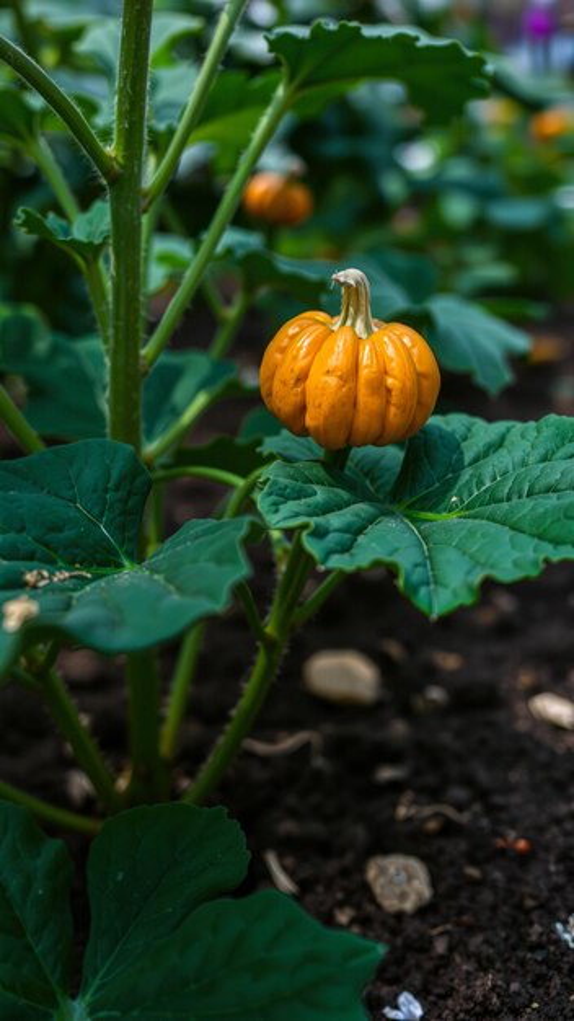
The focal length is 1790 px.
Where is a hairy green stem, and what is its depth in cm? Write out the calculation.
Location: (216, 227)
Edges: (150, 364), (284, 87)
Span in pixels = sqrt((284 - 150)**2 + (364 - 87)**2) = 308 px
Actual span ~ 14.3 cm
Depth = focal length * actual span / span in pixels = 1790 * 14.3 / 308 = 83.1 cm
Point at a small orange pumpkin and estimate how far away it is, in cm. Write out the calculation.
Location: (349, 374)
Edges: (263, 358), (437, 392)
Span in pixels = sqrt((437 - 263)**2 + (392 - 358)**2) = 177 px
Actual span ~ 7.2 cm
Depth = focal length * actual span / span in pixels = 1790 * 7.2 / 177 = 72.8 cm
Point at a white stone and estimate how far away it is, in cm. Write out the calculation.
Location: (343, 677)
Edges: (304, 667), (380, 687)
Span in pixels = sqrt((380 - 304)**2 + (687 - 667)**2) = 79 px
Actual span ~ 4.7 cm
Depth = focal length * actual span / span in pixels = 1790 * 4.7 / 79 = 106.5 cm
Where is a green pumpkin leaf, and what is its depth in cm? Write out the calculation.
Location: (379, 59)
Edges: (269, 48), (486, 79)
Span in pixels = sqrt((486 - 269)**2 + (79 - 48)**2) = 219 px
Actual span ~ 10.5 cm
Depth = focal length * actual span / span in pixels = 1790 * 10.5 / 219 = 85.8 cm
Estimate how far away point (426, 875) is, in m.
0.88
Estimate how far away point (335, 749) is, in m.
0.99
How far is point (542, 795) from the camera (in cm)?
93.7
